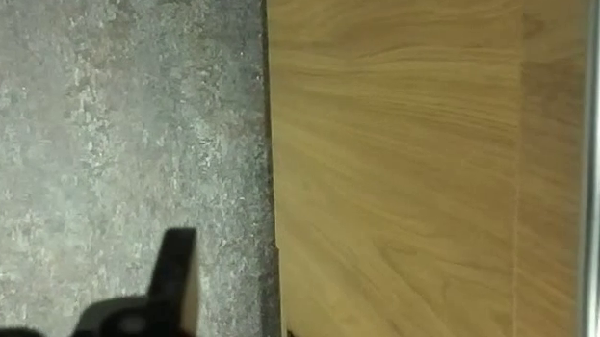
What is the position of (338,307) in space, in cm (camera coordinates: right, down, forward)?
(3.4, 12.4, 63.5)

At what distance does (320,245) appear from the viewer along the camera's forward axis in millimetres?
670

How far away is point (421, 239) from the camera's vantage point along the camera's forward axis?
45.7cm

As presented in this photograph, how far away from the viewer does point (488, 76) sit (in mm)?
366

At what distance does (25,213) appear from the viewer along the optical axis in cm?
85.2

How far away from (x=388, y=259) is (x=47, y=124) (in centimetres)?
50.9

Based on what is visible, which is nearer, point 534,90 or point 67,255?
point 534,90

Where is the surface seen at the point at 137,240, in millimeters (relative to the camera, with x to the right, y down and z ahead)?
(-209, 92, 895)

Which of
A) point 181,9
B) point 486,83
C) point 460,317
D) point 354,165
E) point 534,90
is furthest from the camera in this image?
point 181,9

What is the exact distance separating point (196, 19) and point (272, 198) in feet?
0.834

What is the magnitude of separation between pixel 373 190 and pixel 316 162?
0.461 ft

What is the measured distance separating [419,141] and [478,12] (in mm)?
102

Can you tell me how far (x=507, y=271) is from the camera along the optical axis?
0.365 metres

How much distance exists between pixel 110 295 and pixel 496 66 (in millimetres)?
675

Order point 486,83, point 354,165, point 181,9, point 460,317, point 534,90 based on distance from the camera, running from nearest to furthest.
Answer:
point 534,90 → point 486,83 → point 460,317 → point 354,165 → point 181,9

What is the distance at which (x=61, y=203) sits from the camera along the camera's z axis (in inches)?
33.92

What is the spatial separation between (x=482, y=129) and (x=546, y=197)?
2.41 inches

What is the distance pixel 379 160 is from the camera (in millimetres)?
514

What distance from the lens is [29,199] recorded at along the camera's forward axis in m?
0.850

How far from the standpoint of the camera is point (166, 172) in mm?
889

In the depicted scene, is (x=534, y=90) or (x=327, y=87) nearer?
(x=534, y=90)

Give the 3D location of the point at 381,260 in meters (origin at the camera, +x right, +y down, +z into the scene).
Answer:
(0.059, 0.067, 0.525)

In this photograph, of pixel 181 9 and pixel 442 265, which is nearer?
pixel 442 265
